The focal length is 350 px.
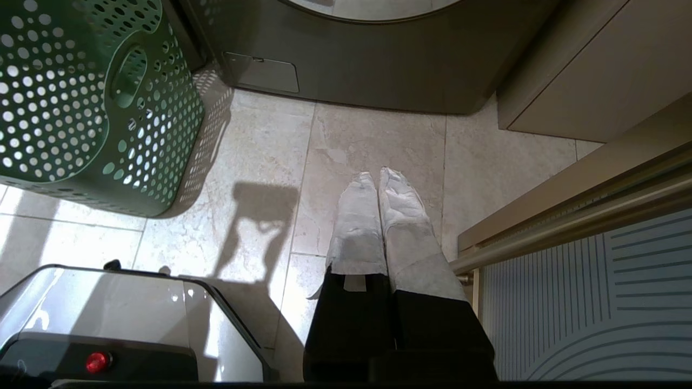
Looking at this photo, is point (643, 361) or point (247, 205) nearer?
point (643, 361)

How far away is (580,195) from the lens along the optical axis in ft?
1.26

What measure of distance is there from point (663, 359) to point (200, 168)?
2.718 feet

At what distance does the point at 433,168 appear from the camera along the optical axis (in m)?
0.83

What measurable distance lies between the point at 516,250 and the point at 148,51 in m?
0.61

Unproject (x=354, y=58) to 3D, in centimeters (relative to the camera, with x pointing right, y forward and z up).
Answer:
(1.3, 69.4, 27.7)

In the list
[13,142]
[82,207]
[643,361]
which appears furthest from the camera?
[82,207]

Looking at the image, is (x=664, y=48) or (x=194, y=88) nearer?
(x=664, y=48)

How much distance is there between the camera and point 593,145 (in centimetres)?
85.8

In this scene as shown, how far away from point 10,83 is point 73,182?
0.971 feet

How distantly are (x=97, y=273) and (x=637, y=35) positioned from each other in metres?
0.90

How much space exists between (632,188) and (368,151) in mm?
567

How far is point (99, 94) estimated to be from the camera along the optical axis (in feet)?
2.58

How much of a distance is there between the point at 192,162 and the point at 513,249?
713mm

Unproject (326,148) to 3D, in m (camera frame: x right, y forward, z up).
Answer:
(-0.053, 0.840, 0.116)

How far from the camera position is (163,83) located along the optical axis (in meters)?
0.62

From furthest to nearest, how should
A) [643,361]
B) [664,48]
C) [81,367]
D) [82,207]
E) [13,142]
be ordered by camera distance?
[82,207]
[13,142]
[664,48]
[81,367]
[643,361]

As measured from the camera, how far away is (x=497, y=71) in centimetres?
69.8

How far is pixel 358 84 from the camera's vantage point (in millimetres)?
772

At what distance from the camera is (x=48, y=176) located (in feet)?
2.20

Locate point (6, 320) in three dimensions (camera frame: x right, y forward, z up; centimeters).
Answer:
(-47.1, 47.2, -17.1)

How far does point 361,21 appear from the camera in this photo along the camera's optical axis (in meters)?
0.60
